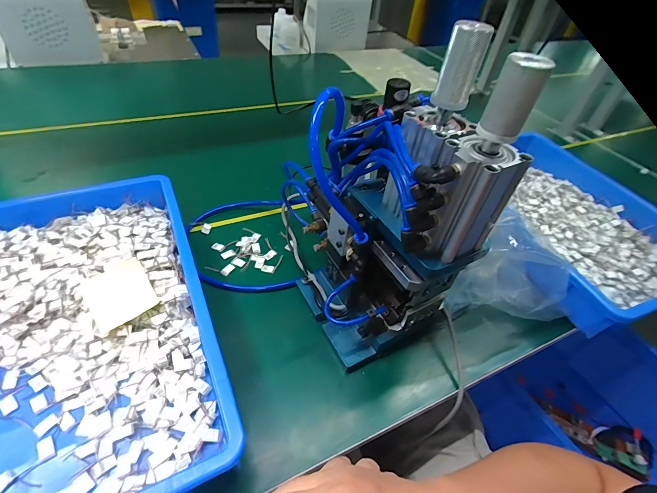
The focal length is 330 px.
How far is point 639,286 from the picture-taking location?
53.7 centimetres

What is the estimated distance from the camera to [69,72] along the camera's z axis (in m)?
1.02

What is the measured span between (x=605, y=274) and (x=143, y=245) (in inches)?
28.07

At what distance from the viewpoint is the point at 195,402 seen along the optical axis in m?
0.36

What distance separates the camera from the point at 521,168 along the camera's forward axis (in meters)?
0.26

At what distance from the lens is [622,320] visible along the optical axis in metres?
0.43

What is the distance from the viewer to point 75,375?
372 mm

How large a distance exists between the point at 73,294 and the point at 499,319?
57.9 cm

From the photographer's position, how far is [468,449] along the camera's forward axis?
1.625ft

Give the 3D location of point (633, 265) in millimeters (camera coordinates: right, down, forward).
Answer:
(523, 33, 570)

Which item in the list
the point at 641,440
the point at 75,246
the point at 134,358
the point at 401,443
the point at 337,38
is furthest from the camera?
the point at 337,38

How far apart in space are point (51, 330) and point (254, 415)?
26.3 centimetres

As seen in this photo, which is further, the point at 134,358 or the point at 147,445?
the point at 134,358

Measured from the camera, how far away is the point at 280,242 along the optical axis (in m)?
0.55

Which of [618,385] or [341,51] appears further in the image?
[341,51]

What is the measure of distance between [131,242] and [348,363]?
1.116 feet

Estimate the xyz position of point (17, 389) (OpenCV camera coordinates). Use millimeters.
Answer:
(-337, 155, 360)

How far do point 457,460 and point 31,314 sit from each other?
0.59 meters

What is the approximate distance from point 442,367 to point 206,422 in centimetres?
30.2

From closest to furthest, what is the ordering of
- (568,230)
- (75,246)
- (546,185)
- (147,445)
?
1. (147,445)
2. (75,246)
3. (568,230)
4. (546,185)

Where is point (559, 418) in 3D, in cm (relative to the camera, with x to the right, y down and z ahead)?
(61.0, 45.4, 87.6)

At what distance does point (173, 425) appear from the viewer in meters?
0.35

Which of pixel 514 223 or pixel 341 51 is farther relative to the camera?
pixel 341 51
